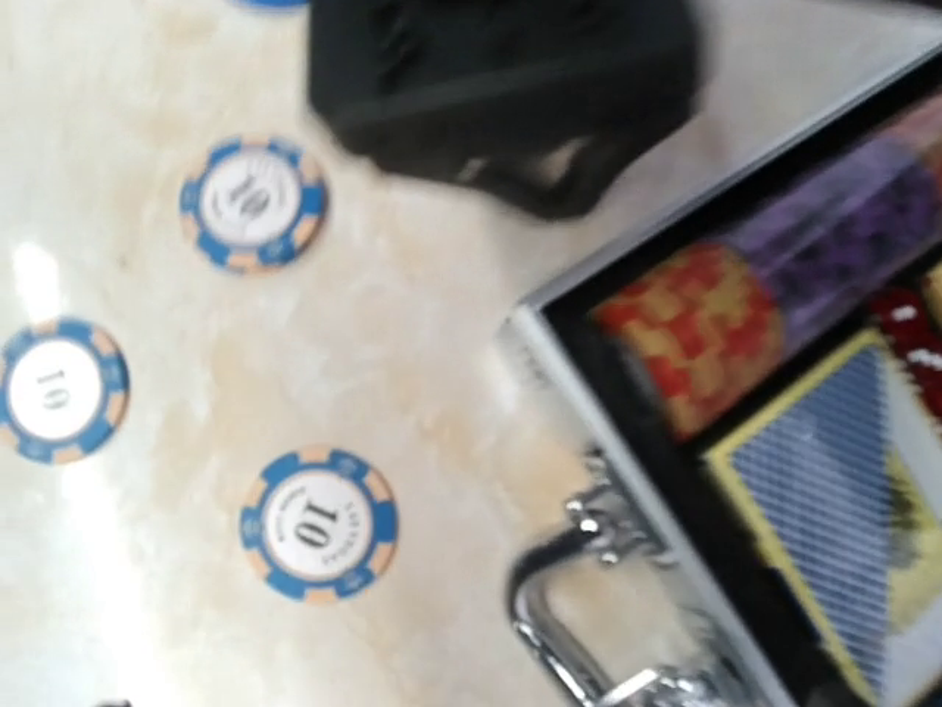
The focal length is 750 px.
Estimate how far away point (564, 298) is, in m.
0.178
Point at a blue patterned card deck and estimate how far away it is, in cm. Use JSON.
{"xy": [832, 475], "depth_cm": 18.2}
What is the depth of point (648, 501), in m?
0.167
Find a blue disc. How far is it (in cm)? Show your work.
Location: (318, 522)
Edges: (240, 525), (396, 525)
Size in pixels = 396 - 240 = 156 px
Physical size ≈ 4.1 cm
Depth = focal length × physical size / size in pixels = 750 × 4.1 / 156 = 19.7 cm
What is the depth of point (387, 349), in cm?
20.3
